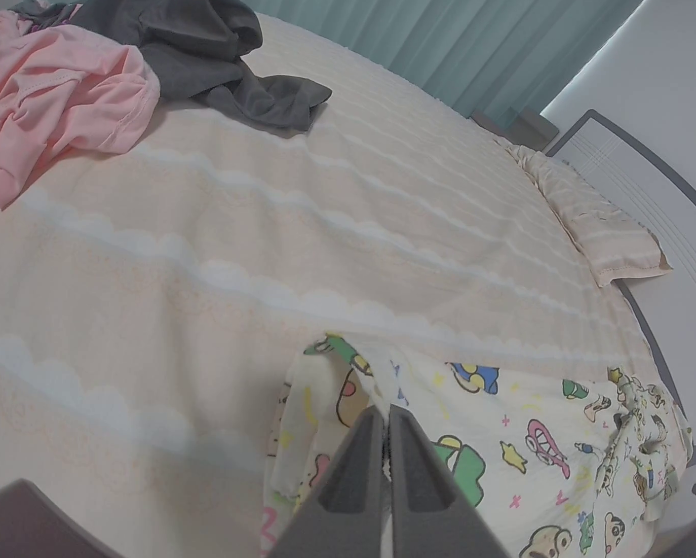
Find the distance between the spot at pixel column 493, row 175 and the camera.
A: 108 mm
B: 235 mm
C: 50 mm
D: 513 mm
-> D: 513 mm
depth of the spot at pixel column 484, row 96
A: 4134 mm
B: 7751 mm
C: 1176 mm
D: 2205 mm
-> C: 1176 mm
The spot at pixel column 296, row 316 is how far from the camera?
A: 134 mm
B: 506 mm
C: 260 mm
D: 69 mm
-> A: 134 mm
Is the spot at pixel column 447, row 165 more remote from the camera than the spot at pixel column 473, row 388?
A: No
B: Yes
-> B: Yes
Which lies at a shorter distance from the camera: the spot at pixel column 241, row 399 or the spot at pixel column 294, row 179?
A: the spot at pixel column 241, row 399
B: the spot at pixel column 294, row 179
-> A: the spot at pixel column 241, row 399
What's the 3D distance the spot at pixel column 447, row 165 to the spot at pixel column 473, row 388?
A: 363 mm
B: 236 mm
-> A: 363 mm
